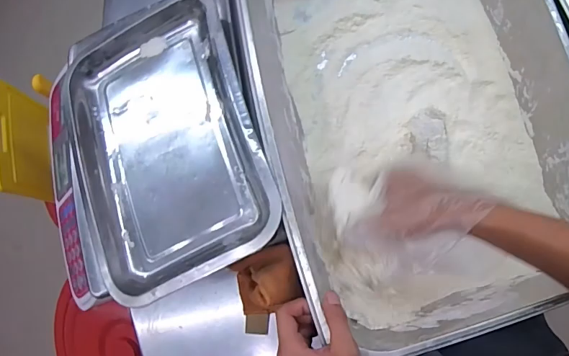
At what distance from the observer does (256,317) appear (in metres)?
0.533

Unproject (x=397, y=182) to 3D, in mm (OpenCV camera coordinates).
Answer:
(103, 4, 400)

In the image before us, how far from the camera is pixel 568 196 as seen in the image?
0.431m

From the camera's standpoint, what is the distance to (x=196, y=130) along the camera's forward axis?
1.546ft

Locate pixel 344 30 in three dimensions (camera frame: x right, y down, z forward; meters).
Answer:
(0.069, -0.198, 0.574)

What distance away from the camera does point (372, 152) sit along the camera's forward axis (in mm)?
537

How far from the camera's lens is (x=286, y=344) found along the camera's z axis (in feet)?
1.193

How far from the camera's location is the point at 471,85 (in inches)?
20.72

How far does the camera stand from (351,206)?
0.426m

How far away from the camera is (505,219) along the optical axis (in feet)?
1.060

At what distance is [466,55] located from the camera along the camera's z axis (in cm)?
53.3

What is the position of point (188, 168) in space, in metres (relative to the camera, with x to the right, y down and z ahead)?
(-0.102, -0.013, 0.464)
